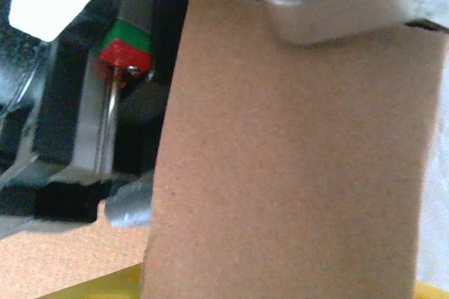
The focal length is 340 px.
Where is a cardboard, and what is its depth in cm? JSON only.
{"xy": [290, 167], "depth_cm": 4.7}
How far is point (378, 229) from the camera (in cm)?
4.8
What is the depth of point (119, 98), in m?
0.06
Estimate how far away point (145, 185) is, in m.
0.07
